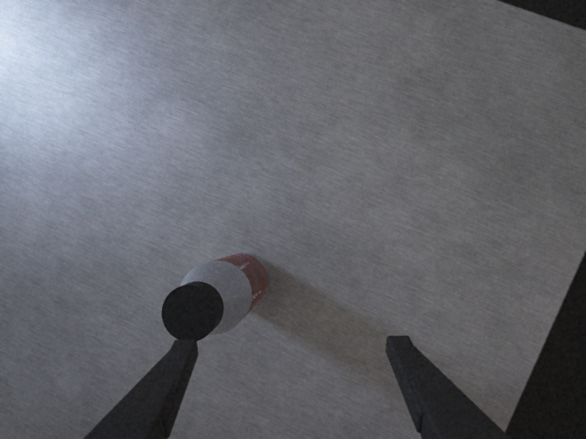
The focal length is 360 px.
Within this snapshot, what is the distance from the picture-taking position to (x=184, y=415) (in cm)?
32.0

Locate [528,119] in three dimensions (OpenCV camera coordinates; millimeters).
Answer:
(193, -82, 296)

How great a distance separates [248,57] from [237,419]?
31.9cm

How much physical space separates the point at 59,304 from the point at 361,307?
275mm

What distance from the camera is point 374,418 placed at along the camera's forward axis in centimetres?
30.4

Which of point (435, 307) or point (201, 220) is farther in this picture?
point (201, 220)

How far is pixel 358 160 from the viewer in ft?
1.013

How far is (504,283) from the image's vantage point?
29.6 centimetres

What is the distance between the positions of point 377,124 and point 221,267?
0.181 meters

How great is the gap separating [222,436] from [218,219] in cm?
19.1

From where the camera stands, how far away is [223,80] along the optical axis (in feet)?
1.055

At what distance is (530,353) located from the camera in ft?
0.961

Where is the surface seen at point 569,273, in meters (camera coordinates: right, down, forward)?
(0.223, 0.043, 0.291)

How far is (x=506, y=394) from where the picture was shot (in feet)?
0.965

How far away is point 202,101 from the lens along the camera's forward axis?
1.060 ft

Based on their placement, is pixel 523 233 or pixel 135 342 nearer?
pixel 523 233
